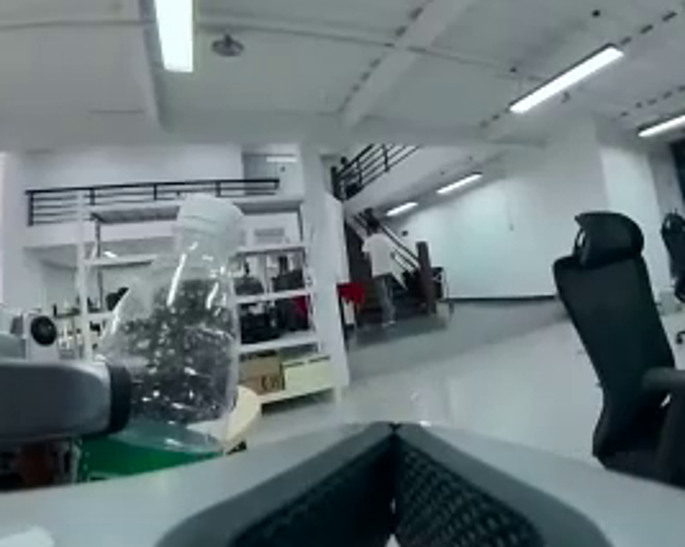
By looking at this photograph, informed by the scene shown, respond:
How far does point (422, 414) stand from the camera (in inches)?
105.88

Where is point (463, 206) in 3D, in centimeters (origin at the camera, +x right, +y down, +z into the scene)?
(179.4, -99.3, 551.9)

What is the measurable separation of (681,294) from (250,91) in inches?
172.13

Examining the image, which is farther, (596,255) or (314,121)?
(314,121)

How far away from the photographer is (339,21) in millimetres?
2467

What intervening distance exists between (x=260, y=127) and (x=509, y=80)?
2623mm

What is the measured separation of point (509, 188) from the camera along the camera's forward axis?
4.962m

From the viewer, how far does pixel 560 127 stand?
4.299 m

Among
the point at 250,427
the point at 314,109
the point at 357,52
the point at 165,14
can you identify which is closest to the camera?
the point at 250,427

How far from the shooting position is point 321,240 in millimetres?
3822

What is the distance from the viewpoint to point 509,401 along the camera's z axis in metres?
2.563

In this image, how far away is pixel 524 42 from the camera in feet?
8.993

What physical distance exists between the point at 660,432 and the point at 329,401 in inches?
109.40

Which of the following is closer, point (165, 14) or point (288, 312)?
point (165, 14)

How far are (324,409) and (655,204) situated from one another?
16.504 feet

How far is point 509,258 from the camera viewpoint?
5.060m

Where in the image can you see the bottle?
[178, 337]

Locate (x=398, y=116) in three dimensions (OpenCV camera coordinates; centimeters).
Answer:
(62.4, -180.5, 419.5)
